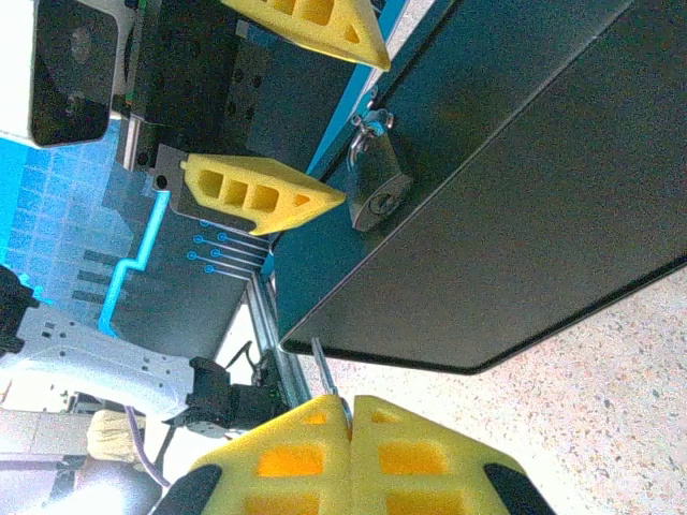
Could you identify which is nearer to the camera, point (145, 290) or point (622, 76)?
point (622, 76)

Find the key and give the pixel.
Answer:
(322,367)

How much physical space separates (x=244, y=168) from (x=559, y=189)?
123mm

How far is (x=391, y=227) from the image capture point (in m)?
0.171

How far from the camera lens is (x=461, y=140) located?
0.147 metres

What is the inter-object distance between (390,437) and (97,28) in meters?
0.153

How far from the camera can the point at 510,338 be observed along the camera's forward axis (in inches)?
10.99

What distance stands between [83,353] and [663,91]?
0.490m

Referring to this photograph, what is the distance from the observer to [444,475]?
6.0cm

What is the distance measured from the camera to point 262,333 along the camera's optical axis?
0.724 meters

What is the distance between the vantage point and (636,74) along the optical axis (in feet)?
0.401

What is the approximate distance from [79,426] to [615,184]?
17.339 feet

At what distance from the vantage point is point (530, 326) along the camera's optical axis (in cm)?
26.9

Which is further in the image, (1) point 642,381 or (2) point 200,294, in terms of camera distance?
(2) point 200,294

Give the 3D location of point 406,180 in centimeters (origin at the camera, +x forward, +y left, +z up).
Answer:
(15.8, -2.3, 3.1)

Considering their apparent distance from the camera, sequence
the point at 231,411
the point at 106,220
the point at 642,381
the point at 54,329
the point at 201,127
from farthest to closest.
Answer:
the point at 106,220
the point at 231,411
the point at 54,329
the point at 642,381
the point at 201,127

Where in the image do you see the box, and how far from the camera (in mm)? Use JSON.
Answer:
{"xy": [515, 215], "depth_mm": 170}

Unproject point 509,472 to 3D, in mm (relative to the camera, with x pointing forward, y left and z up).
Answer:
(61, -24, -31)

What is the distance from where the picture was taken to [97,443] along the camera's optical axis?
9.108 ft
